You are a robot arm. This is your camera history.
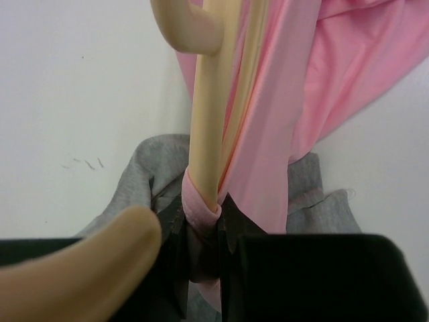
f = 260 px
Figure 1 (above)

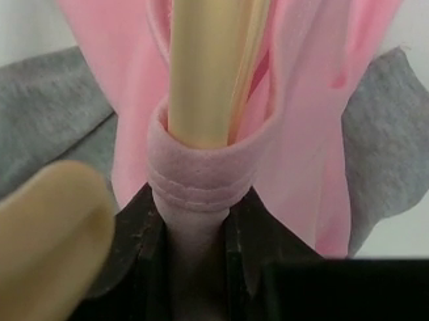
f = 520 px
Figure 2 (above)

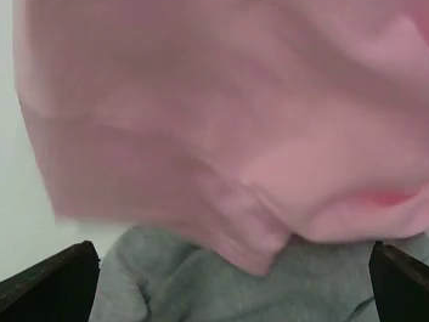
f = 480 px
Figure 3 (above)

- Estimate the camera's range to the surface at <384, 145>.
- 26.3 cm
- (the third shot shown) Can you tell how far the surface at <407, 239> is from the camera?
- 30.3 cm
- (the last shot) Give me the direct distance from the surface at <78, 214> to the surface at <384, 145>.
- 22.0 cm
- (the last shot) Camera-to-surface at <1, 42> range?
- 38.3 cm
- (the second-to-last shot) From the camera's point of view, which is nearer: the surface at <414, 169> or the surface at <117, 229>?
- The surface at <117, 229>
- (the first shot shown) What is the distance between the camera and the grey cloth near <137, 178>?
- 29.6 cm
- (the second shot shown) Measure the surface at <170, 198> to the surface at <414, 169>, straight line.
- 18.0 cm
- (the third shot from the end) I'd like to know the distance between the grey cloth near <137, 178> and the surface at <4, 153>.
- 22.4 cm
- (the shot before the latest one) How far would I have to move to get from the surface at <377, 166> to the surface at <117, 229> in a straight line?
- 18.3 cm
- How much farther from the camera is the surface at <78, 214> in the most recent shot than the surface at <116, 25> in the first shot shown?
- 7.0 cm
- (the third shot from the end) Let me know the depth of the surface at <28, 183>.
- 36.9 cm
